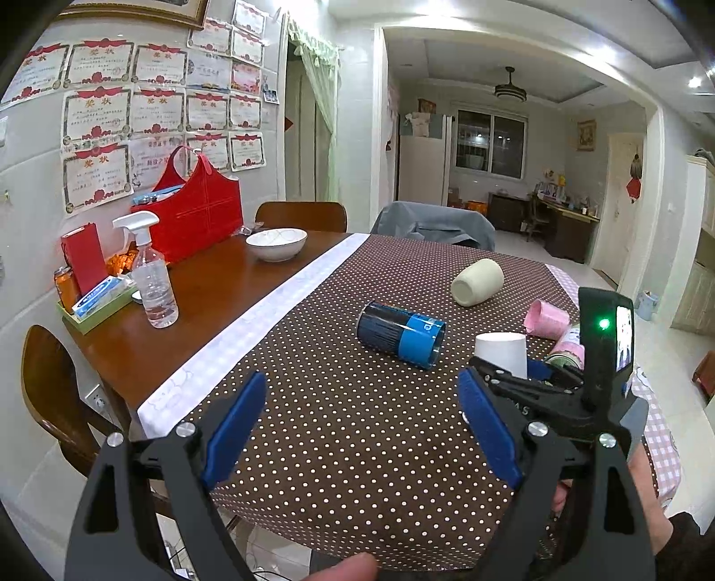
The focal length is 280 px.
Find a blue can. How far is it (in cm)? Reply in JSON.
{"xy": [408, 335], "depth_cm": 33.6}
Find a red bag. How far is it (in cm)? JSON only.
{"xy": [202, 214], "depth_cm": 77.4}
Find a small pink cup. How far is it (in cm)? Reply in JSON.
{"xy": [544, 319], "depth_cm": 38.3}
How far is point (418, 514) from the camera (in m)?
0.180
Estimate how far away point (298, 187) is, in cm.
234.2
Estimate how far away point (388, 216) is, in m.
1.104
